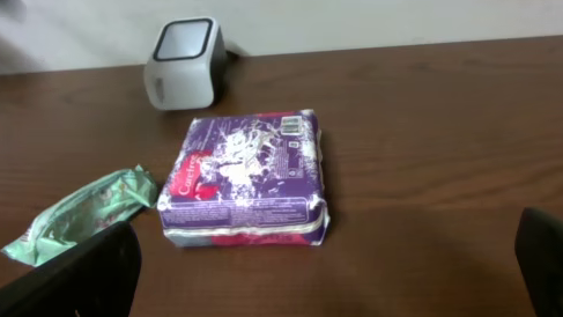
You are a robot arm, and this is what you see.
Lining my fingers up with the white barcode scanner takes a sideways move of 0.167 meters left.
The axial distance from the jaws to the green packet is 0.192 meters.
The side of the gripper that the green packet is on is the left.
Ignoring sideways offset, the white barcode scanner is ahead of the fingertips along the gripper's axis by 0.379 meters.
